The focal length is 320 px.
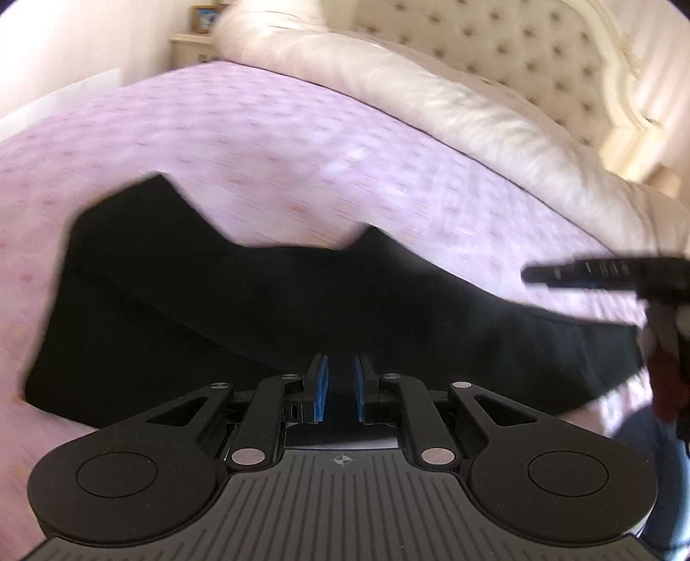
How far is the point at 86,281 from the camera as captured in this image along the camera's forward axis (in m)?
0.212

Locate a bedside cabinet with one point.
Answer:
(194,48)

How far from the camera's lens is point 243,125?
17.98 inches

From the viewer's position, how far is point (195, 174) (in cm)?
34.5

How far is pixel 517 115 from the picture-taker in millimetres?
654

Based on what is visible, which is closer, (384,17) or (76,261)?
(76,261)

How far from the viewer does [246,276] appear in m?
0.259

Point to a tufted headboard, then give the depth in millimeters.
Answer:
(518, 48), 901 millimeters

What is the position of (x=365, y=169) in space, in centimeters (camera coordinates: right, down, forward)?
(4.0, -17.7, 45.9)

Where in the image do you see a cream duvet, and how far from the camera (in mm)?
(431, 99), 620 mm

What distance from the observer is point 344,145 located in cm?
49.6

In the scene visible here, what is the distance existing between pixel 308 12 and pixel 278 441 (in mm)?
1091

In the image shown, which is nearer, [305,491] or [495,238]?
[305,491]

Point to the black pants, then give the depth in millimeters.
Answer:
(268, 302), 254 millimeters

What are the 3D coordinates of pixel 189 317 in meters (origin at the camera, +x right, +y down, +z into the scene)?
(-0.115, 0.023, 0.227)

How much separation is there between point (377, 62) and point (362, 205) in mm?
496

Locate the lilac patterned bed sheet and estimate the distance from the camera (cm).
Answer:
(268,143), 43.5 cm

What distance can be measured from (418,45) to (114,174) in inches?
52.61

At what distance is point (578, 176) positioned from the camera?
0.586 m

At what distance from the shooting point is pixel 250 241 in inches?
11.81

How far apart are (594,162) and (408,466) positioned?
0.961 meters

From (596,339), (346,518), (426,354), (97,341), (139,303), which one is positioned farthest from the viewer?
(596,339)
